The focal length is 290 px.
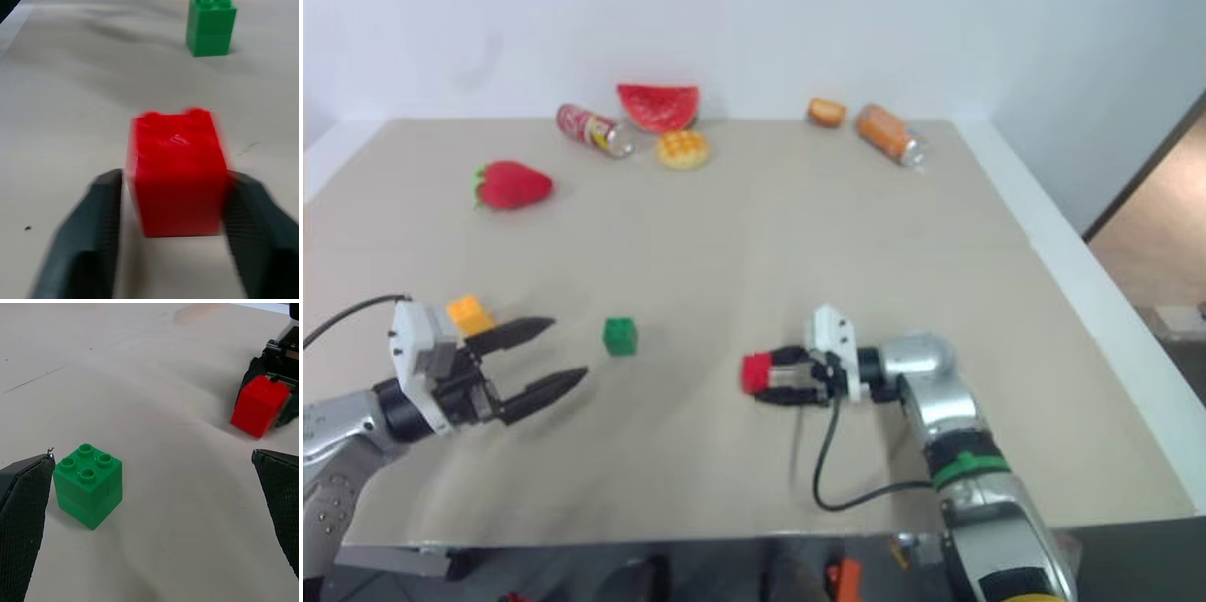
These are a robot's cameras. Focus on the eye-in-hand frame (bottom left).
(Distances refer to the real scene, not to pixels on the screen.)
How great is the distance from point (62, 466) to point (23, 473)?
0.10 meters

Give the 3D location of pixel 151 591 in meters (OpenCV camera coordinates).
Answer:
(0.001, 0.081, 0.167)

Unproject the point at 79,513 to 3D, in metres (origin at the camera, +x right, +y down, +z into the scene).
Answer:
(-0.047, 0.041, 0.191)

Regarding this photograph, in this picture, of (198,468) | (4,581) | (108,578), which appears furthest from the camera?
(198,468)

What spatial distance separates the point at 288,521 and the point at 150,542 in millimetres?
123

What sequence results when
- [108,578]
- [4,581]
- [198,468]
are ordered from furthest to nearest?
[198,468] > [108,578] > [4,581]

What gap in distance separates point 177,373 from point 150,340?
129mm

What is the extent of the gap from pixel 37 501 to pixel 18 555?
0.02m

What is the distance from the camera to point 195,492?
0.23m

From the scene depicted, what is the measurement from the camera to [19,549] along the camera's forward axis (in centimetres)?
6.8

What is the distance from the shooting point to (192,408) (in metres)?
0.32

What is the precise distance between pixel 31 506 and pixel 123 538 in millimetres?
125

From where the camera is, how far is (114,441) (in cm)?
27.1

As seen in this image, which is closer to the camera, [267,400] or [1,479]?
[1,479]

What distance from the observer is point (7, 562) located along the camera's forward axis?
63 mm

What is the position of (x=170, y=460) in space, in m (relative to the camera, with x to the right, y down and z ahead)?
(0.018, 0.007, 0.253)

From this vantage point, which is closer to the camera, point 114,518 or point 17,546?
point 17,546

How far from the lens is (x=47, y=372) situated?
0.36 meters

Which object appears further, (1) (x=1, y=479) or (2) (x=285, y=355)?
(2) (x=285, y=355)

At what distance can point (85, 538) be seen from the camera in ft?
0.64

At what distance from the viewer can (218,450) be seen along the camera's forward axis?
267 mm

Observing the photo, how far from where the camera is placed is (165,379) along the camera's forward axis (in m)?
0.37

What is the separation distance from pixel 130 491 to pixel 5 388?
0.22 meters
